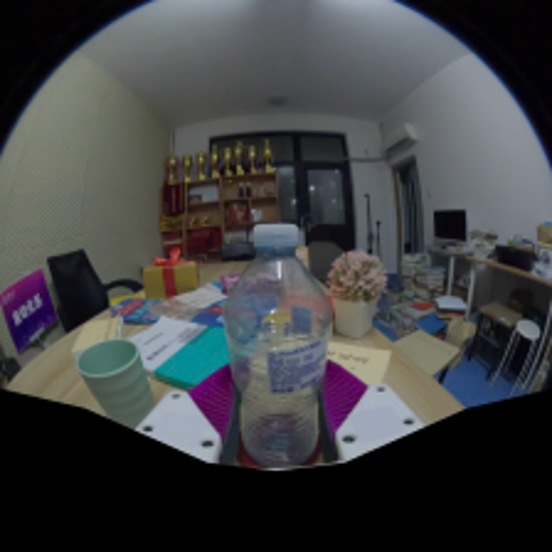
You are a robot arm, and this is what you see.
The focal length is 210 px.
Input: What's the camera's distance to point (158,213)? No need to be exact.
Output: Point (158,213) sits about 282 cm away.
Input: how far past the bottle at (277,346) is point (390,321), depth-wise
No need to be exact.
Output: My estimate is 182 cm.
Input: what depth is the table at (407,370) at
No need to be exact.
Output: The depth is 26 cm.
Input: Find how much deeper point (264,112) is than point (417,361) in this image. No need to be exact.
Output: Just about 215 cm.
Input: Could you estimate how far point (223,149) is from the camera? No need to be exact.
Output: Looks like 301 cm.
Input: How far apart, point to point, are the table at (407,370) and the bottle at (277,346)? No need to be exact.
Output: About 29 cm.
